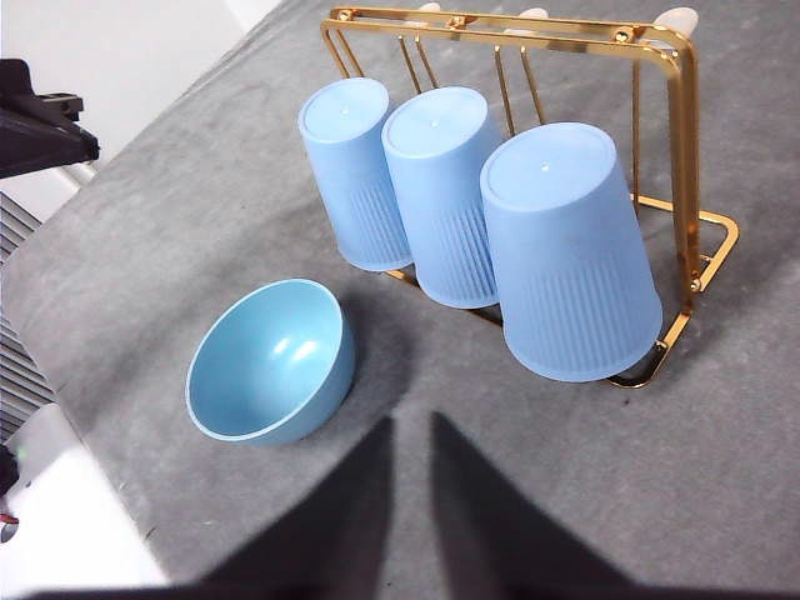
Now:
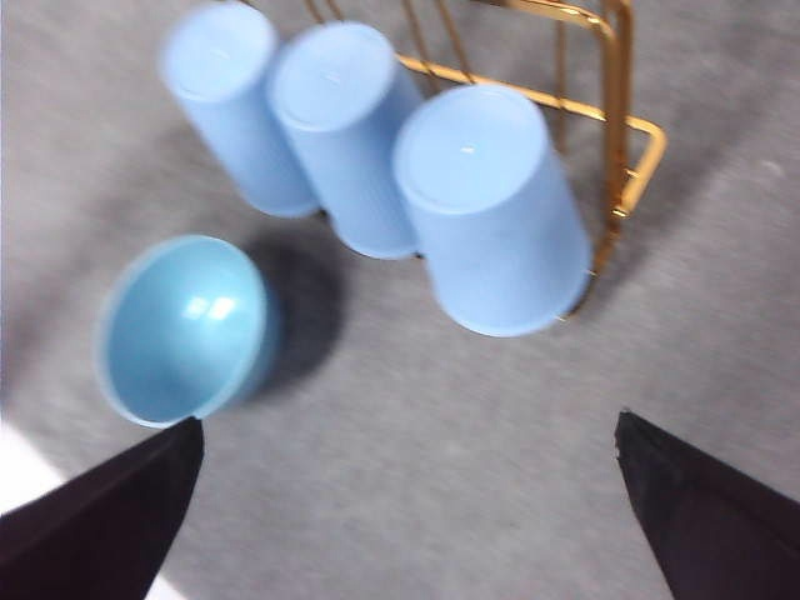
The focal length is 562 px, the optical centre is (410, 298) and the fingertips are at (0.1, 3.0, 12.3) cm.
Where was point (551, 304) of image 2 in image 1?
[622, 352]
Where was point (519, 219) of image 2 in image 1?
[589, 226]
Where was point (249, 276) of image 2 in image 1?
[333, 320]
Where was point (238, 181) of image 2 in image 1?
[339, 232]
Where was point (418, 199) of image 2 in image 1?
[496, 199]
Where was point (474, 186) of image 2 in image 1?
[547, 191]
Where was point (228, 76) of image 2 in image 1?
[348, 127]
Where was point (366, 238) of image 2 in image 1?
[445, 281]
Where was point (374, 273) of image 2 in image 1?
[448, 333]
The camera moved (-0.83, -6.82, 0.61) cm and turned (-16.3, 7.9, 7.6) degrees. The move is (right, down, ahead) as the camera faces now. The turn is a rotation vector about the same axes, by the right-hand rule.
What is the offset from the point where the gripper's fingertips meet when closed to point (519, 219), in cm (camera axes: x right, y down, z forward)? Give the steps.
In image 1: (589, 226)
Lens distortion: small
Without the rotation = (589, 226) rotated by (16.3, -7.9, -7.6) degrees = (496, 38)
Disparity in y = 38 − 219 = -181 px
Pixels from centre = 38 − 298 = -260 px
Depth = (focal length × move down − pixels from centre × move ahead) / disparity = (562 × (-6.82) − (-260) × 0.61) / (-181) = (-3832.84 − (-158.6)) / (-181) = -3674.24 / (-181) = 20.3 cm
Right of the camera = (x − centre x) × depth / focal length = (519 − 410) × 20.3 / 562 = 3.9 cm
Down from the camera = (y − centre y) × depth / focal length = (219 − 298) × 20.3 / 562 = -2.9 cm
From the fingertips = (right, down, depth) − fingertips = (3.9, -2.9, 20.3) − (0.1, 3.0, 12.3) = (3.8, -5.9, 8.0) cm
Between the fingers? no
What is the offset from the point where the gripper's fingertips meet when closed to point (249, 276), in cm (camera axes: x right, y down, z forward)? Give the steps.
In image 1: (333, 320)
Lens distortion: small
Without the rotation = (333, 320) rotated by (16.3, -7.9, -7.6) degrees = (241, 172)
Disparity in y = 172 − 276 = -104 px
Pixels from centre = 172 − 298 = -126 px
Depth = (focal length × move down − pixels from centre × move ahead) / disparity = (562 × (-6.82) − (-126) × 0.61) / (-104) = (-3832.84 − (-76.86)) / (-104) = -3755.98 / (-104) = 36.1 cm
Right of the camera = (x − centre x) × depth / focal length = (249 − 410) × 36.1 / 562 = -10.3 cm
Down from the camera = (y − centre y) × depth / focal length = (276 − 298) × 36.1 / 562 = -1.4 cm
From the fingertips = (right, down, depth) − fingertips = (-10.3, -1.4, 36.1) − (0.1, 3.0, 12.3) = (-10.4, -4.4, 23.8) cm
Between the fingers? no
